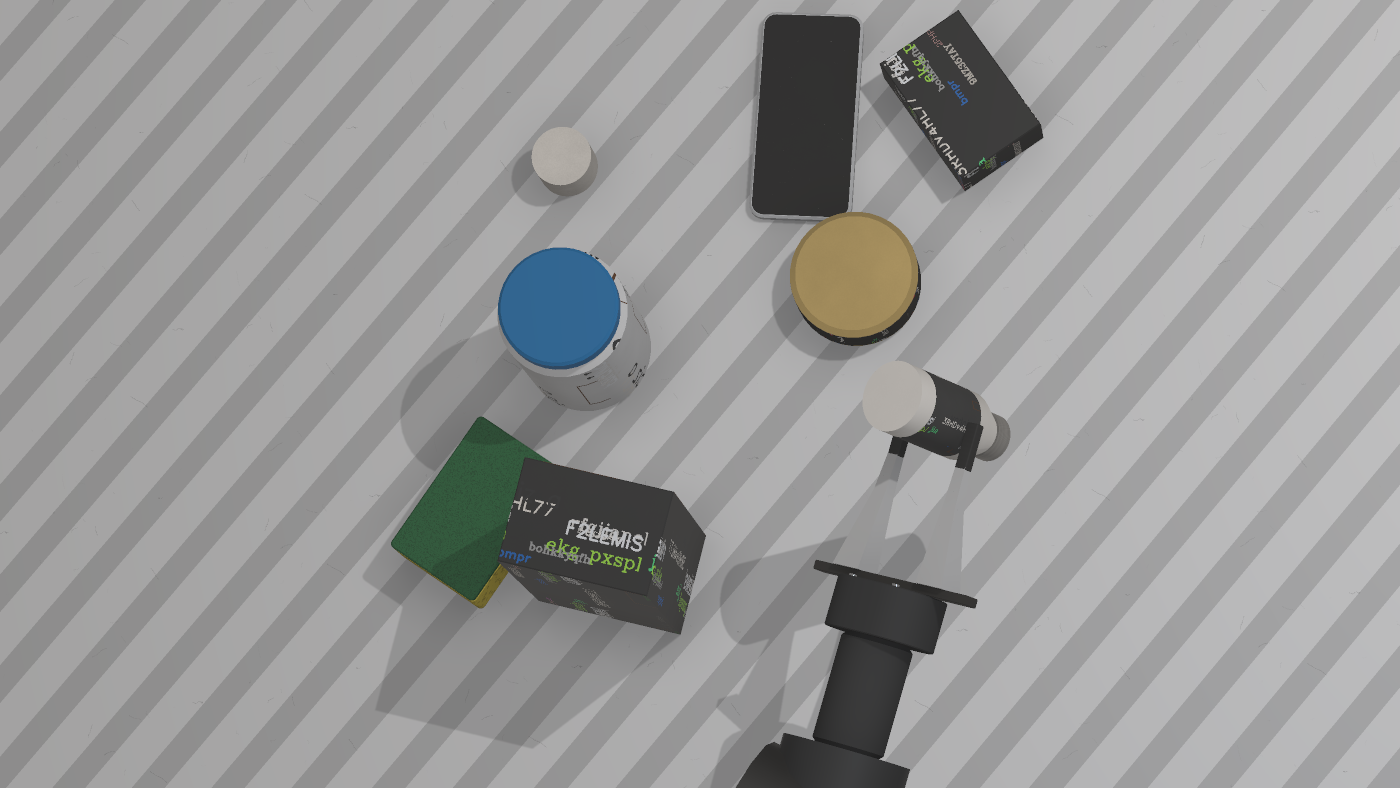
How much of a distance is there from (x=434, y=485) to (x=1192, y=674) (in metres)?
0.510

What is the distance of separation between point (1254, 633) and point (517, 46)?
0.637 m

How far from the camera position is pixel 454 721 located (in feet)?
9.630

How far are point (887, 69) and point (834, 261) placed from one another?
5.27 inches

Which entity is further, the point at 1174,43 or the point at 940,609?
the point at 1174,43

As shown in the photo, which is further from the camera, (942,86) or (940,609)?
(942,86)

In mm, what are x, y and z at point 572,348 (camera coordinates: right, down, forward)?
(-81, -29, 2832)

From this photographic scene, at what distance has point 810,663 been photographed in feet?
9.559

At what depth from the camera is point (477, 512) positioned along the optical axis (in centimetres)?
291.9

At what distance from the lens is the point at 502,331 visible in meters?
2.859

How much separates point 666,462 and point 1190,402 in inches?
13.69

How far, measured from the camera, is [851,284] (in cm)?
292.4

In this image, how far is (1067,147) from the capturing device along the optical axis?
2.961m

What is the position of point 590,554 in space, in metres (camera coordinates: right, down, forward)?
(-0.068, 0.100, 2.776)

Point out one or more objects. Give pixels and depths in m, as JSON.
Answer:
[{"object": "phone", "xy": [806, 116], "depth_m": 2.979}, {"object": "sponge", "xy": [467, 513], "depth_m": 2.920}]

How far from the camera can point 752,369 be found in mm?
2957

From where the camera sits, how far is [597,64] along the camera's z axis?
3.012m

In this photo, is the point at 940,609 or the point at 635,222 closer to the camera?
the point at 940,609
